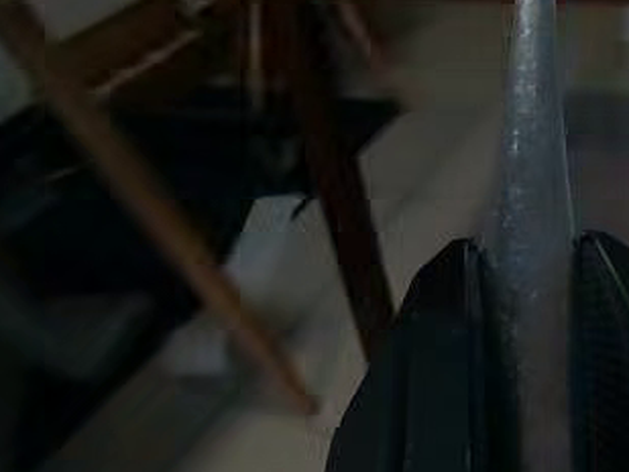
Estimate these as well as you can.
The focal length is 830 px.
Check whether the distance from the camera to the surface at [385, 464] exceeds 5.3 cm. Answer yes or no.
Yes

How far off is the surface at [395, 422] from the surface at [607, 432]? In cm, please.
Approx. 2.0 cm

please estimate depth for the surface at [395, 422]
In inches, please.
Approx. 2.9 in

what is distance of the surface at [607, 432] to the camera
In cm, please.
Approx. 7.6 cm

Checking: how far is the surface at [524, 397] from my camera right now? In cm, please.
Approx. 8.5 cm

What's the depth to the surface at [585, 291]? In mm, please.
Approx. 89 mm

